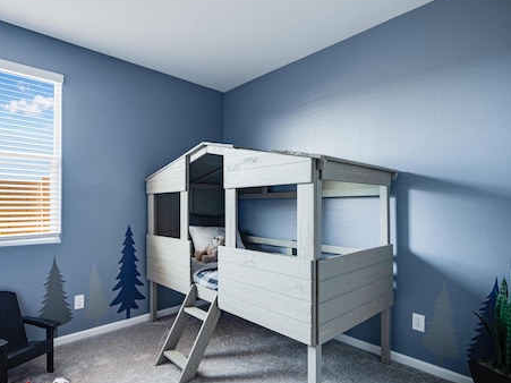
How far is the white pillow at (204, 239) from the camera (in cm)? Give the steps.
Opposite edges: (189, 233), (224, 233)
Real size: about 34.8 cm
Size in the image = 224 - 189 = 35 px
Focal length: about 310 px
Distance from the camera = focal length * real size / size in the image = 310 * 34.8 / 35 = 308.2 cm
